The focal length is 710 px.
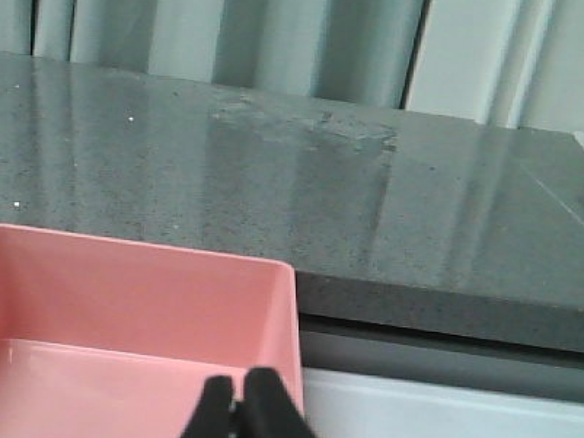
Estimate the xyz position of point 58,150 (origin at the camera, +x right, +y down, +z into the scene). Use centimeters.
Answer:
(-24.8, -7.3, 74.9)

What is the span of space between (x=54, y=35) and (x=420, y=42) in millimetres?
589

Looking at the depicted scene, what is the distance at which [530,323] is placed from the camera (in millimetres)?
594

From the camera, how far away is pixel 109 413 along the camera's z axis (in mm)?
512

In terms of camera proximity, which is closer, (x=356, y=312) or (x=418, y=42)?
(x=356, y=312)

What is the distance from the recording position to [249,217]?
2.165ft

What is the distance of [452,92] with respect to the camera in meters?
1.178

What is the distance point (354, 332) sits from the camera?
0.610 metres

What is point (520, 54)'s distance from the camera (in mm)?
1146

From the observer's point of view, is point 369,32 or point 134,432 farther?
point 369,32

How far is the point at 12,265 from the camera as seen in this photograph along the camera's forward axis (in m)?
0.548

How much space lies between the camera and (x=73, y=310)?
1.855ft

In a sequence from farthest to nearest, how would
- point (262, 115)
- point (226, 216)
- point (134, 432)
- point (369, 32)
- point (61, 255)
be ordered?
point (369, 32) → point (262, 115) → point (226, 216) → point (61, 255) → point (134, 432)

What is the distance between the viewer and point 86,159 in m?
0.738

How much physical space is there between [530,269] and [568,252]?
0.242 feet

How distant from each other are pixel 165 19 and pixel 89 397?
0.819m

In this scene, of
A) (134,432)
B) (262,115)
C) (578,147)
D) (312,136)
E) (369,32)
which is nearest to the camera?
(134,432)

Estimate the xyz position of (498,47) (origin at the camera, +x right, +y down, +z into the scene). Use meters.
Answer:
(0.319, -0.266, 1.139)

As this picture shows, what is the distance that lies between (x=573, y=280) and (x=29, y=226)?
18.26 inches

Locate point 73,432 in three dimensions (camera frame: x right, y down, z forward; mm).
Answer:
(-152, 149, 488)

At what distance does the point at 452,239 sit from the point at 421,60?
21.77 inches

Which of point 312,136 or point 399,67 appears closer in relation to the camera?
point 312,136

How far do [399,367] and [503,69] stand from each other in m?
0.685
